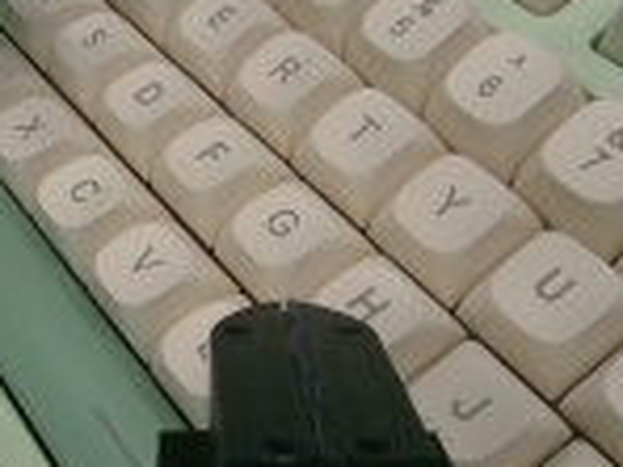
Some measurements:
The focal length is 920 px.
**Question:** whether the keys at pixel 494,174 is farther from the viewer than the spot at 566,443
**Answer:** Yes.

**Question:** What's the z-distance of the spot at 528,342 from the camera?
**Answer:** 11.9 cm.

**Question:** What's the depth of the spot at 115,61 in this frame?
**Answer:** 16.2 cm.

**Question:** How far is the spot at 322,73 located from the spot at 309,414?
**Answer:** 8.4 cm.

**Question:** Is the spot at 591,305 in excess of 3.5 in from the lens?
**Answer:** Yes.

